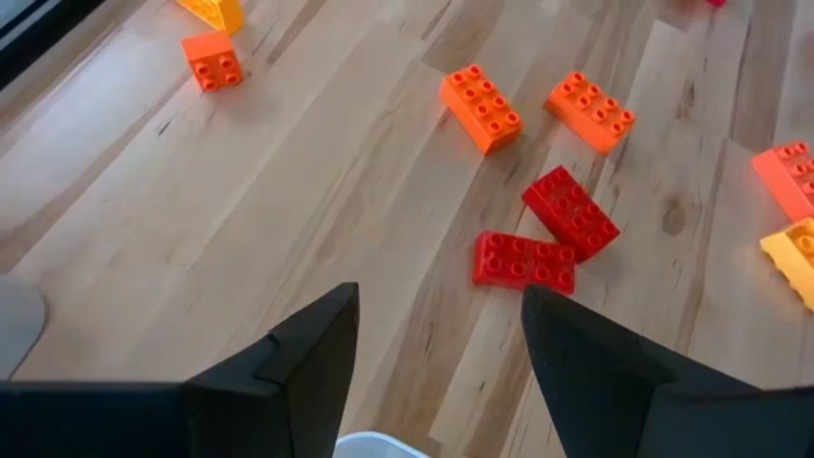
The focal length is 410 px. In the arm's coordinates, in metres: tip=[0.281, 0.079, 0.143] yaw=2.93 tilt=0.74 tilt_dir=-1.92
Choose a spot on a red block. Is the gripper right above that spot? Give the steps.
Red block: pixel (561, 204)
Going straight down, the gripper lands at: (396, 359)
Offset right in the picture ≈ 0.113 m
Offset up in the picture ≈ 0.103 m
Picture right, in the arm's axes = (cos(yaw), sin(yaw)) = (cos(2.93), sin(2.93)) = (-0.978, 0.210)
Picture up, in the arm's axes = (-sin(yaw), cos(yaw)) = (-0.210, -0.978)
Move = offset right · picture right + offset up · picture up = 0.113 · (-0.978, 0.210) + 0.103 · (-0.210, -0.978) = (-0.132, -0.077) m
Goal = tip + move = (0.281, 0.079) + (-0.132, -0.077) = (0.149, 0.002) m
Length of the move = √((-0.132)² + (-0.077)²) = 0.153 m
Lined up (within 0.02 m)? 0.153 ≥ 0.02, so no
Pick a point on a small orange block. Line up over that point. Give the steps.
Small orange block: pixel (473, 99)
Going straight down, the gripper lands at: (396, 359)
Offset right in the picture ≈ 0.054 m
Offset up in the picture ≈ 0.183 m
Picture right, in the arm's axes = (cos(yaw), sin(yaw)) = (cos(2.93), sin(2.93)) = (-0.978, 0.210)
Picture up, in the arm's axes = (-sin(yaw), cos(yaw)) = (-0.210, -0.978)
Move = offset right · picture right + offset up · picture up = 0.054 · (-0.978, 0.210) + 0.183 · (-0.210, -0.978) = (-0.091, -0.168) m
Goal = tip + move = (0.281, 0.079) + (-0.091, -0.168) = (0.190, -0.089) m
Length of the move = √((-0.091)² + (-0.168)²) = 0.191 m
Lined up to begin with (within 0.02 m)? 0.191 ≥ 0.02, so no
